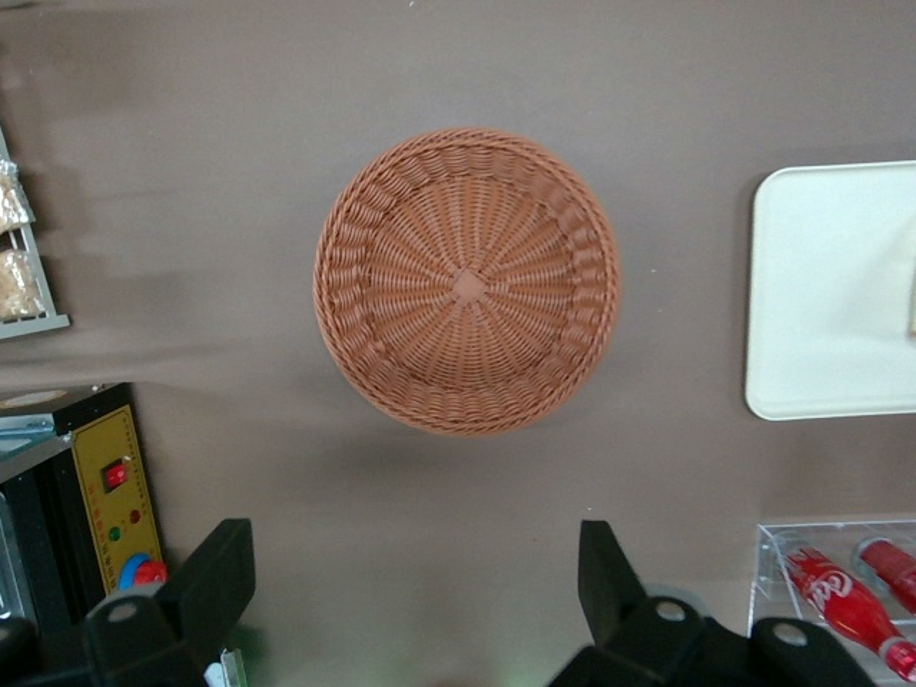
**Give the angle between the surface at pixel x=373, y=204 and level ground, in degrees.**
53

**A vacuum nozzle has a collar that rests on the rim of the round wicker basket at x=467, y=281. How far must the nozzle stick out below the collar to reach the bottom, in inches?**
1.7

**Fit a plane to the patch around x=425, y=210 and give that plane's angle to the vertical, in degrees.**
89

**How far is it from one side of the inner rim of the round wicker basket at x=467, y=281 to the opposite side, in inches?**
10.8

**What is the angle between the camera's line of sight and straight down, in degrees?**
10

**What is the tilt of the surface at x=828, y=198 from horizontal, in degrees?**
1

